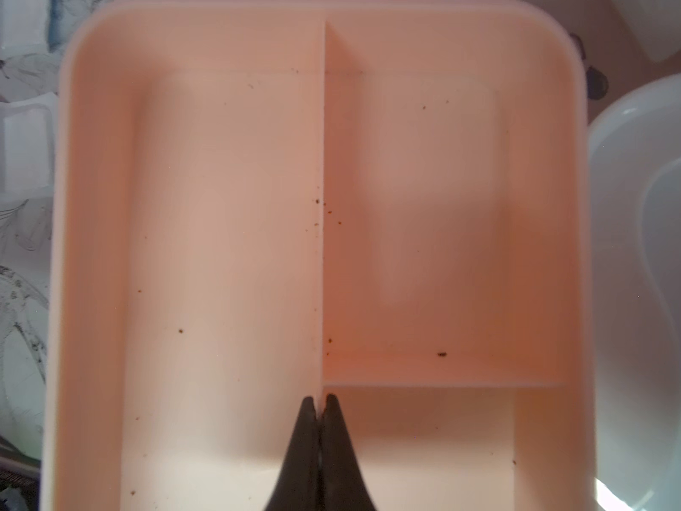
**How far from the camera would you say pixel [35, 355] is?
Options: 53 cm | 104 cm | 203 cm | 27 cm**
27 cm

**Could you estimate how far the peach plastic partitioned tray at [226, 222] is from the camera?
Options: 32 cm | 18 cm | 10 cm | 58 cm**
10 cm

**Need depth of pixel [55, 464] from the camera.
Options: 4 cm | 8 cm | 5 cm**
8 cm

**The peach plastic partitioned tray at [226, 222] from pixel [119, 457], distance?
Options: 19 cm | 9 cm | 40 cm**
9 cm

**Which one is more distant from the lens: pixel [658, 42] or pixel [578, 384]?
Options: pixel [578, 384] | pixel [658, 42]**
pixel [658, 42]

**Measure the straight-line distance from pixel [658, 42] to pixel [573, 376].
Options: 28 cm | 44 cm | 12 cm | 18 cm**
28 cm

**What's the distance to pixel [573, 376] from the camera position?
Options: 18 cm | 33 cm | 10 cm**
10 cm

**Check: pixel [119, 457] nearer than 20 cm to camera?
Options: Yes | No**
Yes

